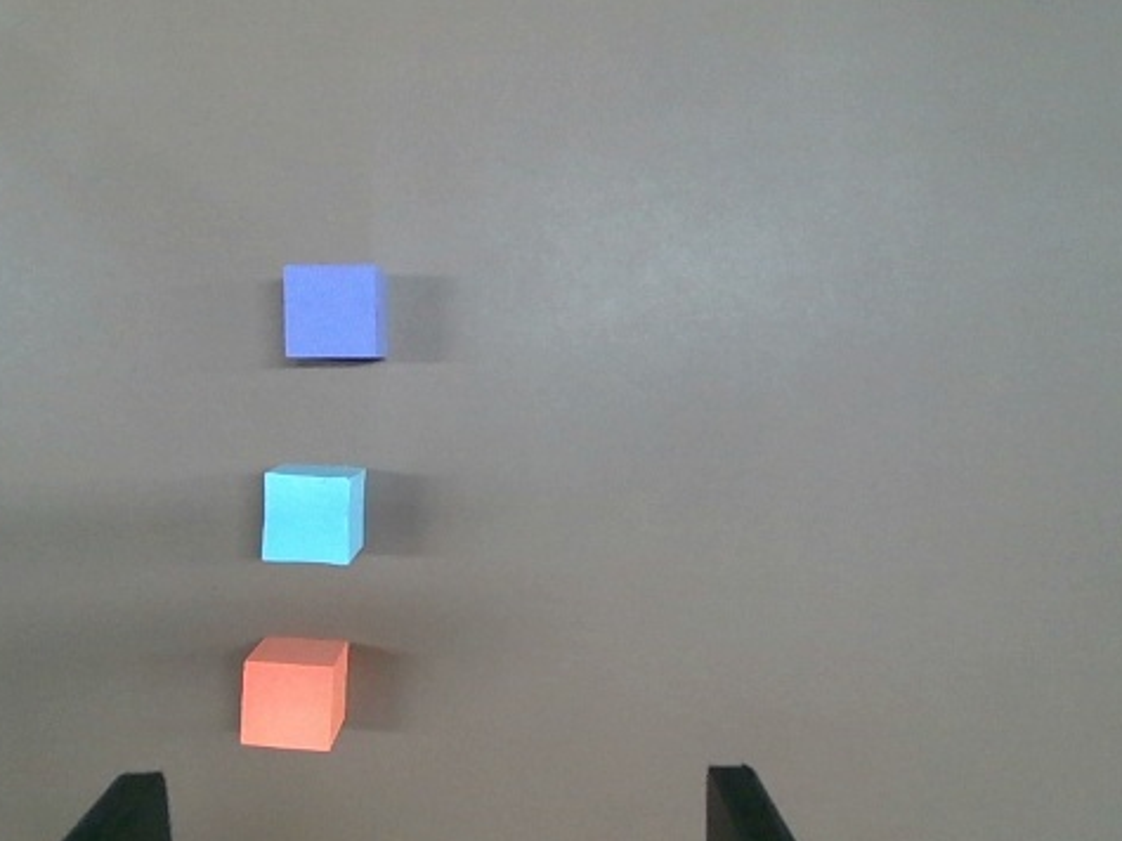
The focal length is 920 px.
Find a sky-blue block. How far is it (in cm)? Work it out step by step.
Location: (312, 502)
Endpoints: (266, 511), (365, 516)
Size in the image = sqrt((365 - 266)^2 + (516 - 511)^2) = 99 px
Actual size: about 6.6 cm
Depth = focal length * actual size / size in the image = 920 * 6.6 / 99 = 61.3 cm
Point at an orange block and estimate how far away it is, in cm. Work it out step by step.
Location: (291, 674)
Endpoints: (291, 747), (296, 638)
Size in the image = sqrt((296 - 291)^2 + (747 - 638)^2) = 109 px
Actual size: about 7.5 cm
Depth = focal length * actual size / size in the image = 920 * 7.5 / 109 = 63.3 cm
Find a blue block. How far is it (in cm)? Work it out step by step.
Location: (334, 301)
Endpoints: (284, 311), (386, 311)
Size in the image = 386 - 284 = 102 px
Actual size: about 6.6 cm
Depth = focal length * actual size / size in the image = 920 * 6.6 / 102 = 59.5 cm
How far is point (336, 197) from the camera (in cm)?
64.2
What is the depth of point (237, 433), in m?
0.66
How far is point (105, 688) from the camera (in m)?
0.69
